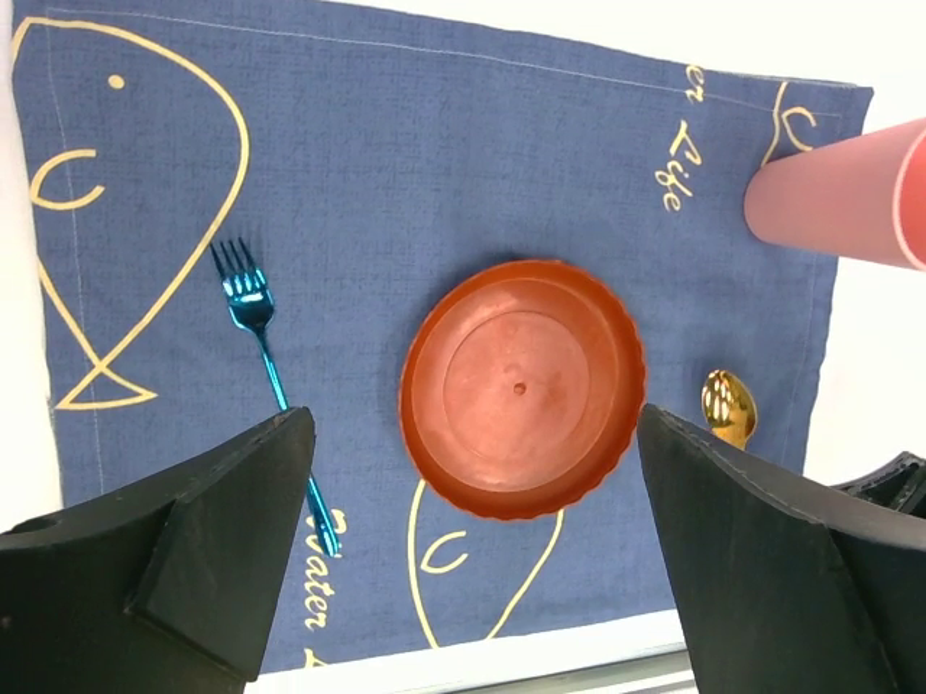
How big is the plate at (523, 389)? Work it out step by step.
Physical span ≈ 17.3 cm
Opposite edges: (521, 260), (521, 518)
Span in the image = 518 − 260 = 258 px
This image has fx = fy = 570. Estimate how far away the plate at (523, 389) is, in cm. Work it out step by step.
Depth = focal length × physical span / span in the image = 570 × 17.3 / 258 = 38.2 cm
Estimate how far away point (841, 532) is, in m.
0.07
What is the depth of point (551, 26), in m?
0.35
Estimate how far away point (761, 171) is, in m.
0.40
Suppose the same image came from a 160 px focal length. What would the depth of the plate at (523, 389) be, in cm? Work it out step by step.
Depth = focal length × physical span / span in the image = 160 × 17.3 / 258 = 10.7 cm
